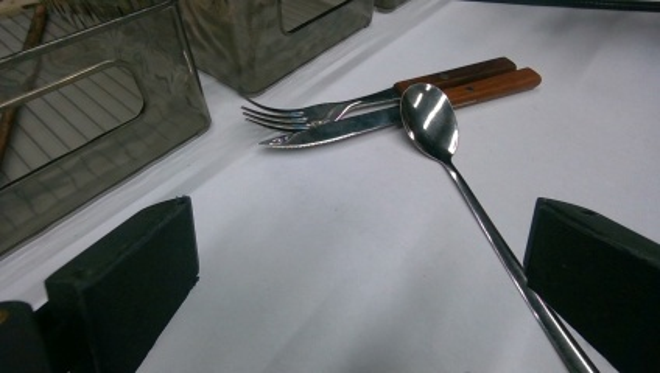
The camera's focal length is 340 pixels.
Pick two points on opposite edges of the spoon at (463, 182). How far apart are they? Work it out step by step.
Actual size ≈ 15.0 cm
Edge pixels: (411, 86), (551, 342)
Size in pixels = √((551 − 411)² + (342 − 86)²) = 292 px
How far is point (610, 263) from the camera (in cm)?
6.5
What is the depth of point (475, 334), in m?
0.139
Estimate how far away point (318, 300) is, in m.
0.146
